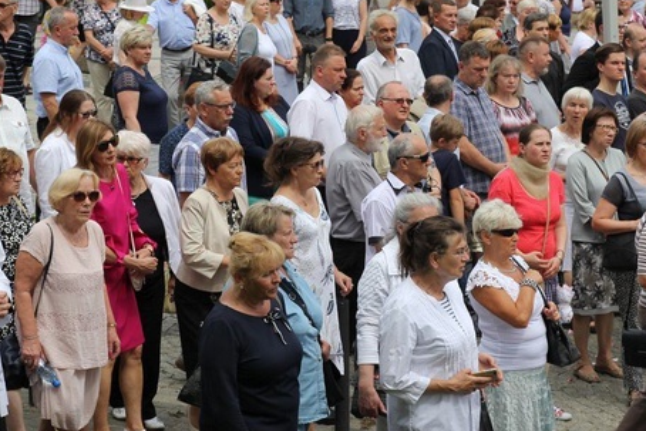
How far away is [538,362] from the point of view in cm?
827

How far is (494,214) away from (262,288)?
1609mm

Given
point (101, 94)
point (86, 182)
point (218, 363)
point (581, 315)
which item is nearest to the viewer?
point (218, 363)

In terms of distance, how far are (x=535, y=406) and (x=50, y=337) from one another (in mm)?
2440

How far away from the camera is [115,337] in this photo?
8.70 meters

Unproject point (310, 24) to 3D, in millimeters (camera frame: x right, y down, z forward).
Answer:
(-135, -2121, 18460)

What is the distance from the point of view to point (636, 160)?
35.8ft

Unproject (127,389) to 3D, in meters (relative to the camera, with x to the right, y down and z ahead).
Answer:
(-1.10, 0.98, 9.39)

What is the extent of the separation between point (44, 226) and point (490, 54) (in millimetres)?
6028

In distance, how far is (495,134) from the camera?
39.3 feet

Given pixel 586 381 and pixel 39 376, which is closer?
pixel 39 376

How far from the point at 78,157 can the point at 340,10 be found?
10441mm

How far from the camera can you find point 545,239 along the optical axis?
10601 mm

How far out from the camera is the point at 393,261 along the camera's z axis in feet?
26.4

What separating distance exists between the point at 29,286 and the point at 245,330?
67.9 inches

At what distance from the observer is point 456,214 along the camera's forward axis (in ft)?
35.4

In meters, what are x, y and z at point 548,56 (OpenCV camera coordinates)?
(1.83, -1.29, 13.46)

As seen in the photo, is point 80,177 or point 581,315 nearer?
point 80,177

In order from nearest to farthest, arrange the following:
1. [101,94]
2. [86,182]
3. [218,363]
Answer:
1. [218,363]
2. [86,182]
3. [101,94]

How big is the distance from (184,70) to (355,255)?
6.19 meters

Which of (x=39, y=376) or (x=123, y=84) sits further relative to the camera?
(x=123, y=84)

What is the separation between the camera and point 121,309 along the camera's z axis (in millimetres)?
9205

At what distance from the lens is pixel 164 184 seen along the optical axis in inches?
383
